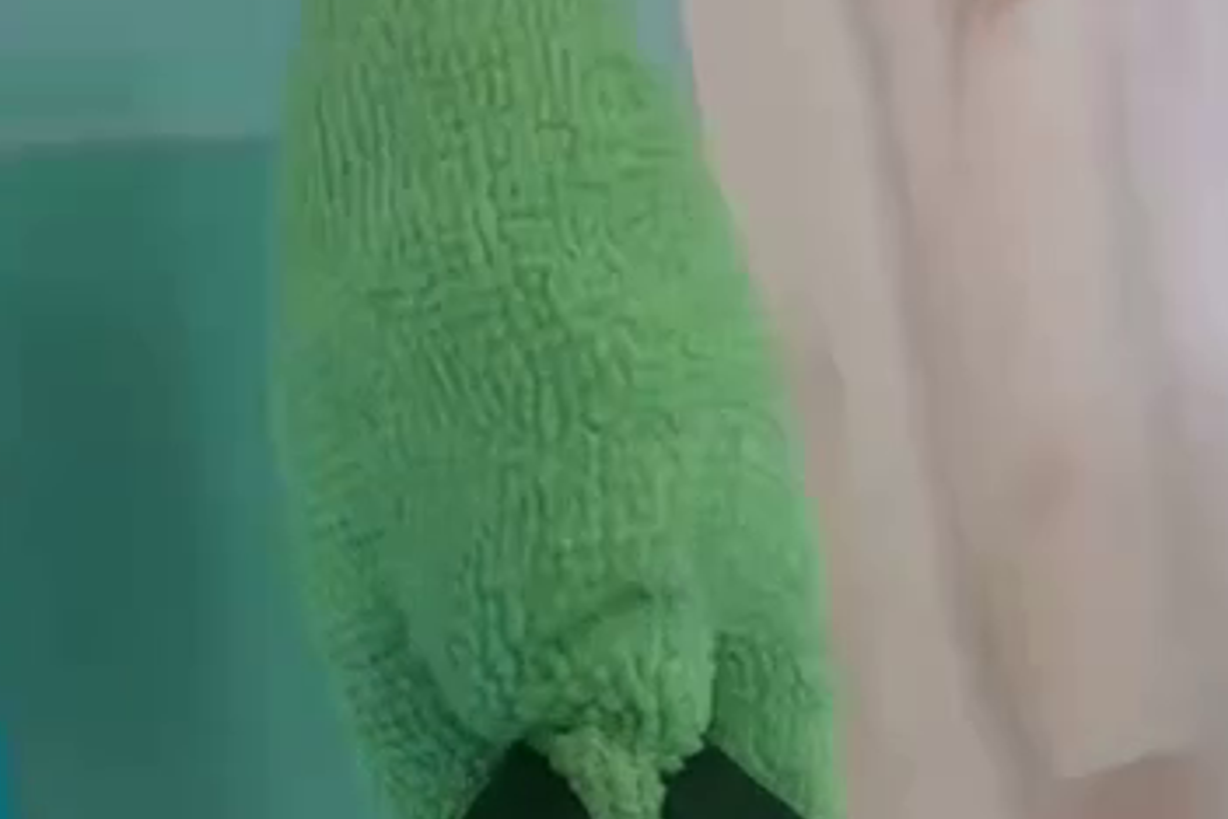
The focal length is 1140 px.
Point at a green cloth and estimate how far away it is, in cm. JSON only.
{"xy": [544, 477], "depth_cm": 9.4}
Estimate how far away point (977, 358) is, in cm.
26.6
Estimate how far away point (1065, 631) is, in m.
0.269
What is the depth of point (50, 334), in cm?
19.6
